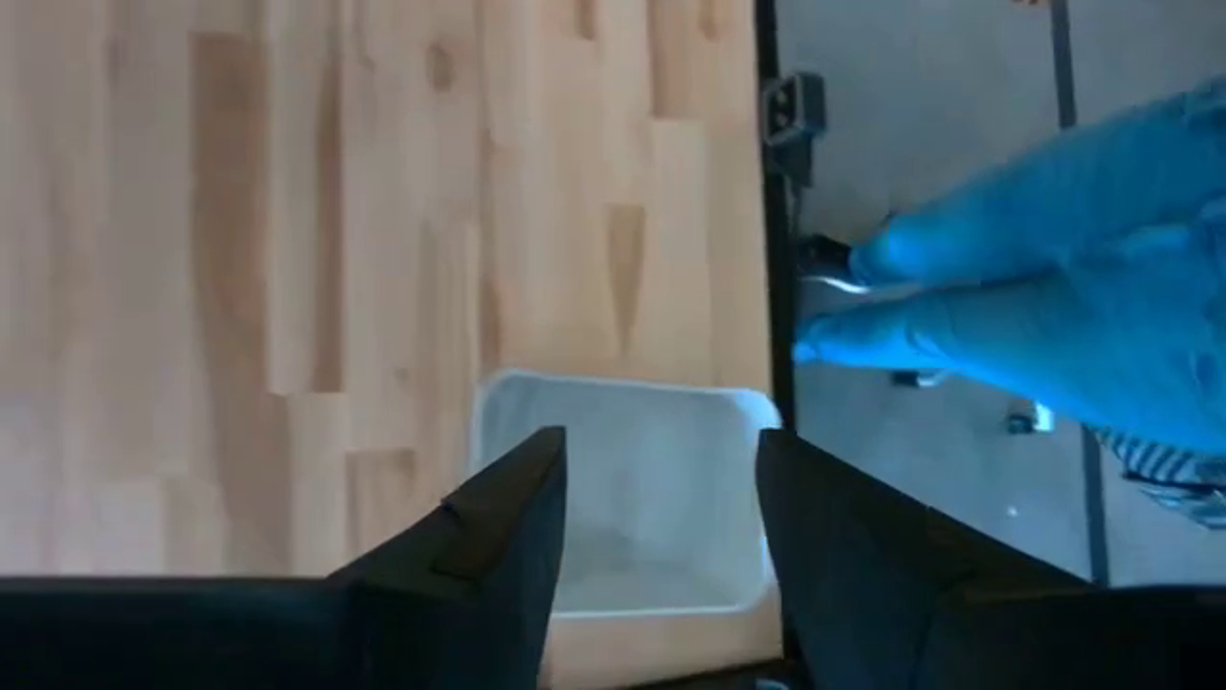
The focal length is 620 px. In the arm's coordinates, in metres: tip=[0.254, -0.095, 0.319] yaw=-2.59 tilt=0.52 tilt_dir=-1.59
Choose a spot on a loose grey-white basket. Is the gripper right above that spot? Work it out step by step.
Loose grey-white basket: pixel (633, 503)
Spot straight below the gripper: (489, 418)
Error right in the image ~ 0.105 m
Error up in the image ~ -0.064 m
Image right, in the arm's axes = (cos(yaw), sin(yaw)) = (cos(-2.59), sin(-2.59)) = (-0.852, -0.524)
Image up, in the arm's axes = (-sin(yaw), cos(yaw)) = (0.524, -0.852)
Move = error right * image right + error up * image up = 0.105 * (-0.852, -0.524) + (-0.064) * (0.524, -0.852) = (-0.123, 0.000) m
Target = tip + move = (0.254, -0.095) + (-0.123, 0.000) = (0.131, -0.095) m
Length of the move = sqrt((-0.123)**2 + 0.000**2) = 0.123 m
Lined up (within 0.02 m)? 0.123 >= 0.02, so no
